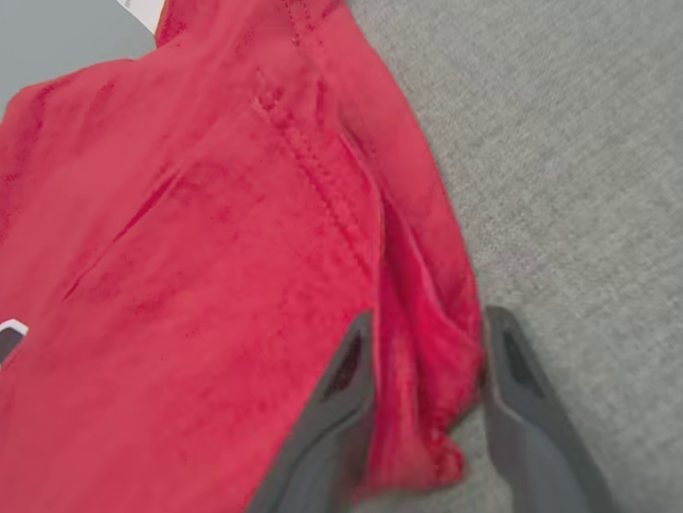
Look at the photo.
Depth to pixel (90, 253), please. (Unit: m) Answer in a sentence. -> Along the camera's viewing axis, pixel (90, 253) is 0.160 m out.
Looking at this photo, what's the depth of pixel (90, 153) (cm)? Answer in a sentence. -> Measured from the camera, pixel (90, 153) is 20.5 cm away.
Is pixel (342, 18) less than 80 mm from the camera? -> No.
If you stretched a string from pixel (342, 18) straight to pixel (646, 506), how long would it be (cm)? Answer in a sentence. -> The distance of pixel (342, 18) from pixel (646, 506) is about 14.1 cm.
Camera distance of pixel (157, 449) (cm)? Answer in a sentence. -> From the lens, pixel (157, 449) is about 10.8 cm away.
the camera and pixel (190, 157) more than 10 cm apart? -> Yes.
